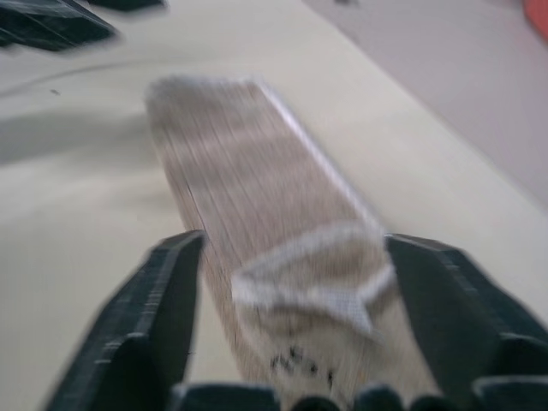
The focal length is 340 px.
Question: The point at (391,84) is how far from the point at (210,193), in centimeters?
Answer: 22.0 centimeters

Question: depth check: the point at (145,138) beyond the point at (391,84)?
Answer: No

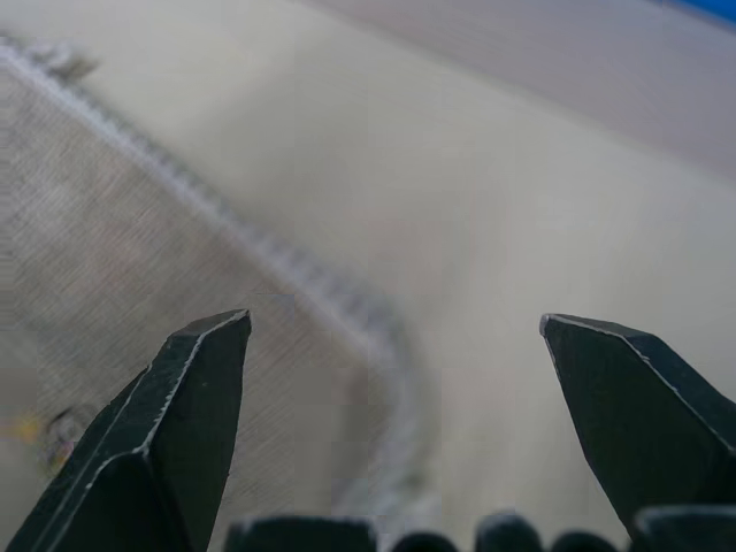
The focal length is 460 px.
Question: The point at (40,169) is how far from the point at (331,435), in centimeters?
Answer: 15.3 centimeters

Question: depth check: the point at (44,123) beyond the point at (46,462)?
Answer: Yes

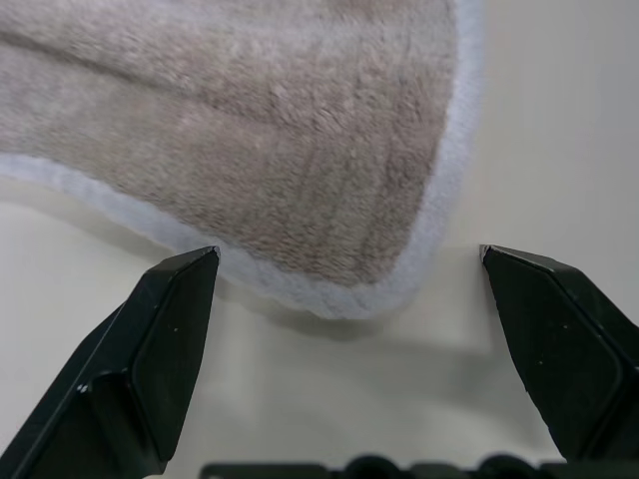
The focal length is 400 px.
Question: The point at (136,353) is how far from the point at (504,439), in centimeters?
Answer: 8.2 centimeters

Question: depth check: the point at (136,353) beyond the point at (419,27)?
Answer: No

